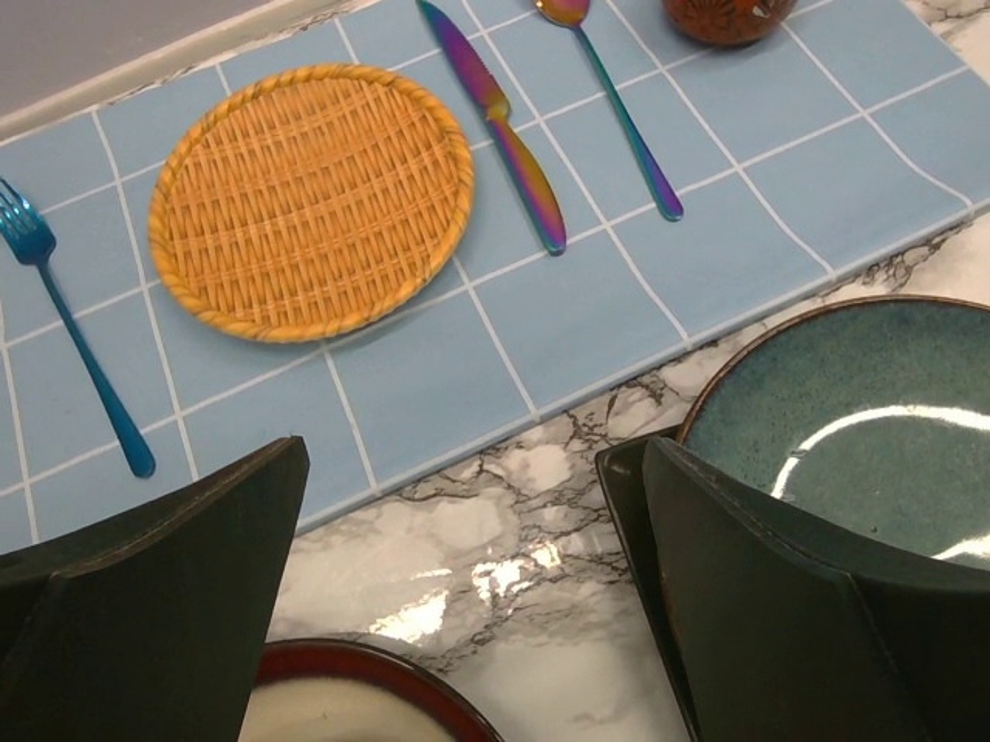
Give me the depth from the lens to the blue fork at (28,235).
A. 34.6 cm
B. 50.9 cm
A.
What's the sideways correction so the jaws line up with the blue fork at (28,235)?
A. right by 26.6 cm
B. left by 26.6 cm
B.
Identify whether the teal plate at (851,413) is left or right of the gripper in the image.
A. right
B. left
A.
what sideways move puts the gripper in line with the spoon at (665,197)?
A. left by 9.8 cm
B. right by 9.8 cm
B.
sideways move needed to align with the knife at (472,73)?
Left by 1.0 cm.
